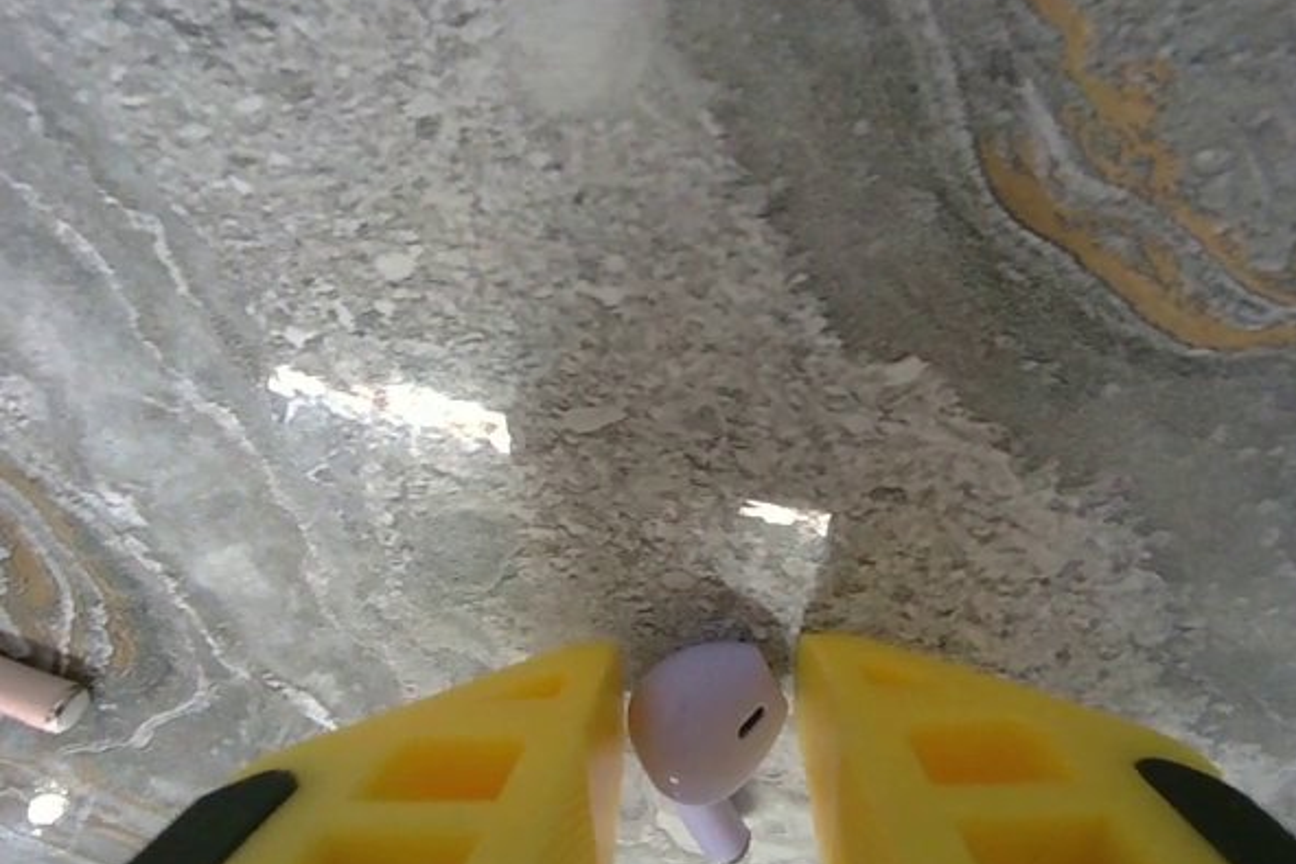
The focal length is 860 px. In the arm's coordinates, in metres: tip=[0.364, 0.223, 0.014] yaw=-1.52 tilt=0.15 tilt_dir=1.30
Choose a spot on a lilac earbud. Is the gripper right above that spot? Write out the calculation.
Lilac earbud: at (701, 707)
Where the gripper would land: (713, 674)
Offset right in the image ~ 0.000 m
Offset up in the image ~ 0.002 m
Image right, in the arm's axes = (cos(yaw), sin(yaw)) = (cos(-1.52), sin(-1.52)) = (0.051, -0.999)
Image up, in the arm's axes = (-sin(yaw), cos(yaw)) = (0.999, 0.051)
Move = offset right * image right + offset up * image up = 0.000 * (0.051, -0.999) + 0.002 * (0.999, 0.051) = (0.002, 0.000) m
New position = tip + move = (0.364, 0.223) + (0.002, 0.000) = (0.366, 0.223) m
Length of the move = sqrt(0.002**2 + 0.000**2) = 0.002 m
Lined up (within 0.02 m)? 0.002 < 0.02, so yes
